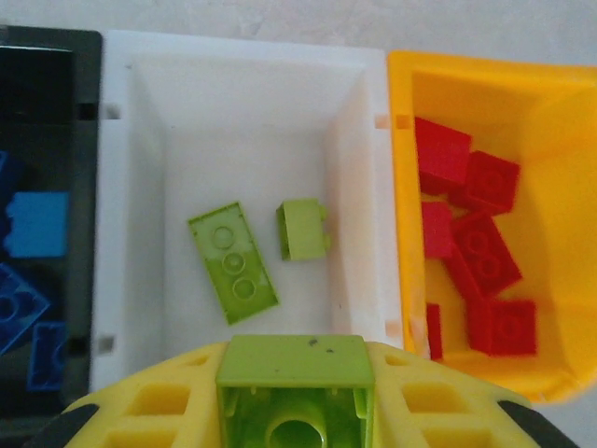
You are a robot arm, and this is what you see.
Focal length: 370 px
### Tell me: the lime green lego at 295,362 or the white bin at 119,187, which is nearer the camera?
The lime green lego.

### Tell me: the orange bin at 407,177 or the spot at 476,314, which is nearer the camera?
The orange bin at 407,177.

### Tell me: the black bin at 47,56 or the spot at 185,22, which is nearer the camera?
The black bin at 47,56.

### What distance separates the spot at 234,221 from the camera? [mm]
213 mm.

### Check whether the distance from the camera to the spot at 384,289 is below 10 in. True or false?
True.

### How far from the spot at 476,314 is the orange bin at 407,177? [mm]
119 mm.

